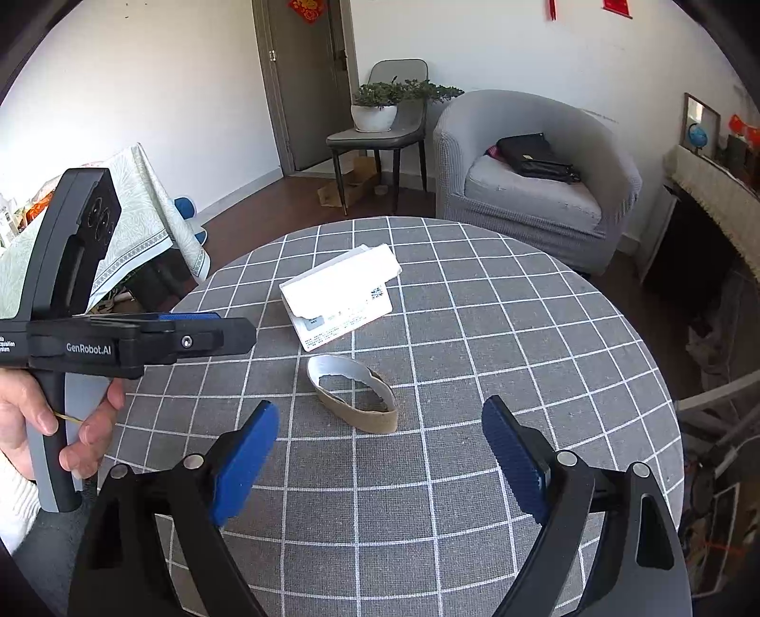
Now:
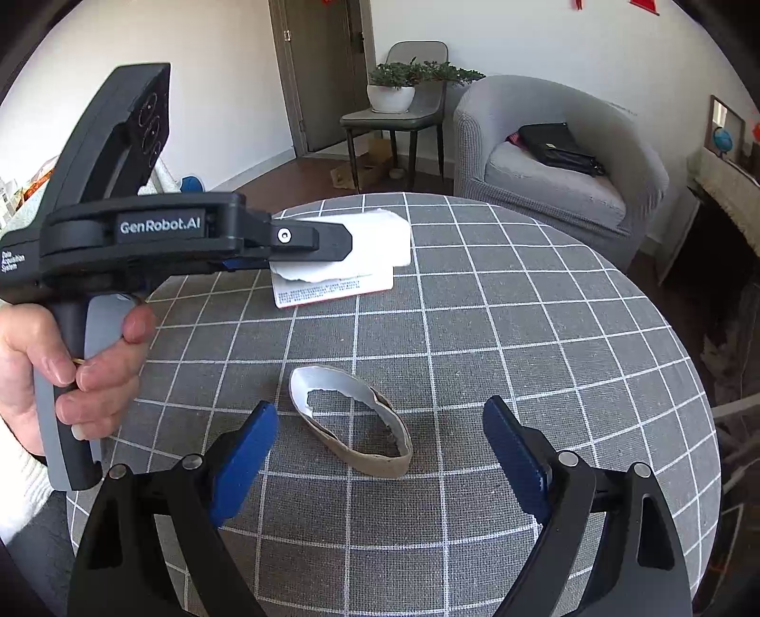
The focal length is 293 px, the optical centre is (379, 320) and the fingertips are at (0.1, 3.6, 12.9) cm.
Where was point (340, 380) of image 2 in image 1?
[344, 365]
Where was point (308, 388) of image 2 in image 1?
[320, 374]
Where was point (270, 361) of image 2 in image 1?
[287, 357]
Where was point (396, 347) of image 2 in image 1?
[385, 341]
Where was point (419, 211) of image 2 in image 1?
[400, 233]
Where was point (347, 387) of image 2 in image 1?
[350, 370]
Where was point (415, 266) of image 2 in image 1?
[397, 279]
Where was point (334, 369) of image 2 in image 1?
[338, 356]
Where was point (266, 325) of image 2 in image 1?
[281, 330]
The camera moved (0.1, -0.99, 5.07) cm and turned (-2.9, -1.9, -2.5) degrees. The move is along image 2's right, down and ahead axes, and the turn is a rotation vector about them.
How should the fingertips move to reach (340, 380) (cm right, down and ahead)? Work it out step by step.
Same point in image 1: (344, 365)
Lens distortion: small
With the camera's turn undone = (344, 365) rotated by (2.9, 1.9, 2.5) degrees = (352, 348)
Shift in y = 348 − 380 = -32 px
Pixels from centre = 348 − 320 = 28 px
Depth = (focal length × move down − pixels from centre × move ahead) / shift = (293 × (-0.99) − 28 × 5.07) / (-32) = (-290.07 − 141.96) / (-32) = -432.03 / (-32) = 13.5 cm
Right of the camera = (x − centre x) × depth / focal length = (340 − 379) × 13.5 / 293 = -1.8 cm
Down from the camera = (y − centre y) × depth / focal length = (380 − 320) × 13.5 / 293 = 2.8 cm
Offset = (right, down, depth) − fingertips = (-1.8, 2.8, 13.5) − (0.1, 3.6, 12.9) = (-1.9, -0.8, 0.6) cm
Between the fingers? maybe
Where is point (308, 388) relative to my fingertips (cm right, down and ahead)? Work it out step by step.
Same point in image 1: (320, 374)
Lens distortion: small
With the camera's turn undone = (320, 374) rotated by (2.9, 1.9, 2.5) degrees = (329, 356)
Shift in y = 356 − 388 = -32 px
Pixels from centre = 356 − 320 = 36 px
Depth = (focal length × move down − pixels from centre × move ahead) / shift = (293 × (-0.99) − 36 × 5.07) / (-32) = (-290.07 − 182.52) / (-32) = -472.59 / (-32) = 14.8 cm
Right of the camera ≈ -3.7 cm
Down from the camera ≈ 3.6 cm
Offset = (right, down, depth) − fingertips = (-3.7, 3.6, 14.8) − (0.1, 3.6, 12.9) = (-3.8, 0.0, 1.9) cm
Between the fingers? no
